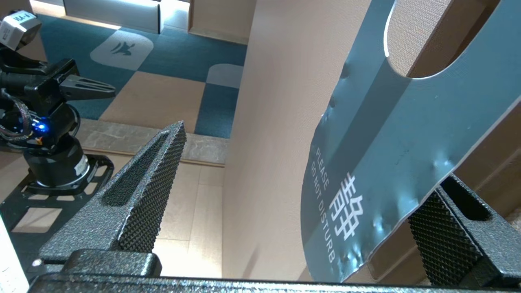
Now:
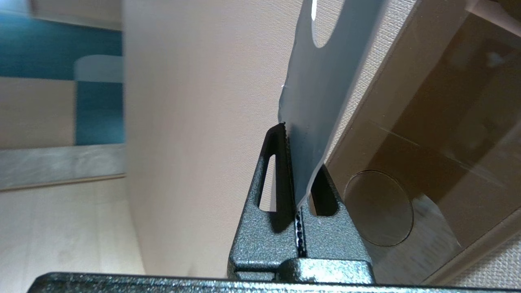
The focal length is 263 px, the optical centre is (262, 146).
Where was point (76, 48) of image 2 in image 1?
[212, 57]
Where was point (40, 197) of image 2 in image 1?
hidden
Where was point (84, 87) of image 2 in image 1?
[210, 88]
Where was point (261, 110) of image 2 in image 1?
hidden
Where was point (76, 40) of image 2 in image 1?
[213, 50]
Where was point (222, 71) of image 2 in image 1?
[310, 74]
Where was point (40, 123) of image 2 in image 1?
[175, 112]
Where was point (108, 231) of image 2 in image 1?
[202, 208]
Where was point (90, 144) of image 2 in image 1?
[205, 135]
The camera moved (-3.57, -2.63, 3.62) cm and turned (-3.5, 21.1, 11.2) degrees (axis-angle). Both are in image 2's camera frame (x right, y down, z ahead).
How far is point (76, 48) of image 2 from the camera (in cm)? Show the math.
Match in image 1: (212, 57)
Lens distortion: small
With the camera's turn undone = (212, 57) rotated by (3.5, -21.1, -11.2) degrees = (73, 46)
Disparity in x = 73 - 76 = -3 px, too small to triangulate
Depth ≈ 205.6 cm
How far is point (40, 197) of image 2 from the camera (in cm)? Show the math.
Match in image 1: hidden, so can't triangulate
Depth ≈ 100.3 cm
